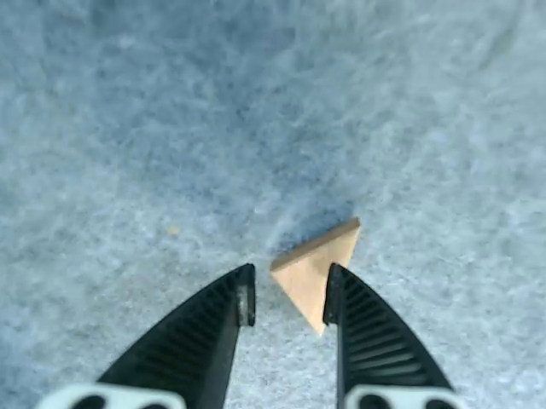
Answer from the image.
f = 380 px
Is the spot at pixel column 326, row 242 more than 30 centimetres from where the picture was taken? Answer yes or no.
no
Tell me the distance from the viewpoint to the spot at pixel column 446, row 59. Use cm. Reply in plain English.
The depth of the spot at pixel column 446, row 59 is 10.8 centimetres.
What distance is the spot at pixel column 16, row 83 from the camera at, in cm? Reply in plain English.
The spot at pixel column 16, row 83 sits 11.4 centimetres from the camera.
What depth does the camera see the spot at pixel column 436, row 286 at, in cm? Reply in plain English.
Along the camera's viewing axis, the spot at pixel column 436, row 286 is 13.9 centimetres out.
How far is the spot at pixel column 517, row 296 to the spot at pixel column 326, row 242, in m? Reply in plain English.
The estimated distance from the spot at pixel column 326, row 242 to the spot at pixel column 517, row 296 is 0.074 metres.
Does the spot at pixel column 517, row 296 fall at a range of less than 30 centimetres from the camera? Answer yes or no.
yes
